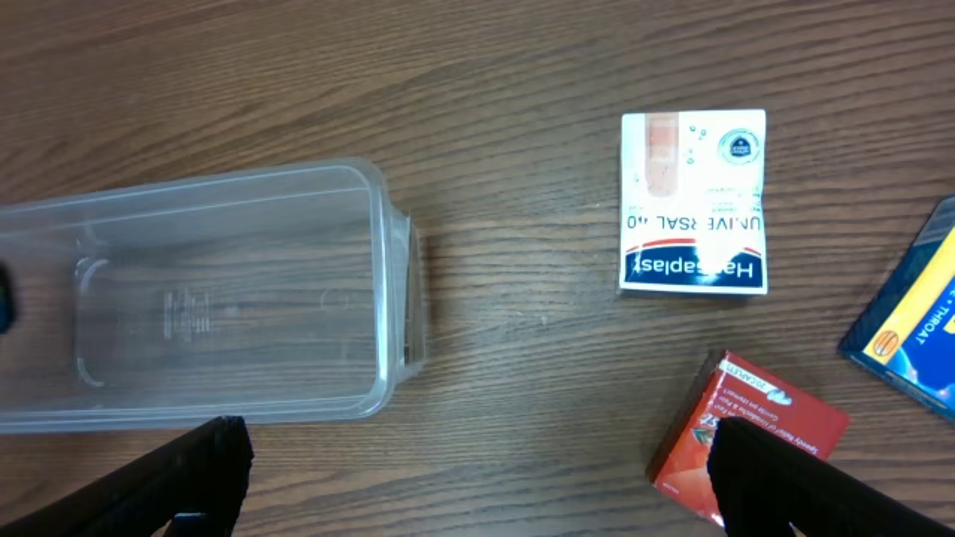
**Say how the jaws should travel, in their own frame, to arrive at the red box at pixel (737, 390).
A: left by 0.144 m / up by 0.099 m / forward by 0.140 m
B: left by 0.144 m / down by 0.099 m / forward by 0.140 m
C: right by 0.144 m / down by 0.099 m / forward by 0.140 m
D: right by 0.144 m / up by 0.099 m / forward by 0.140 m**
C

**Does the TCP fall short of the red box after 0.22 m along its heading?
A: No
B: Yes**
A

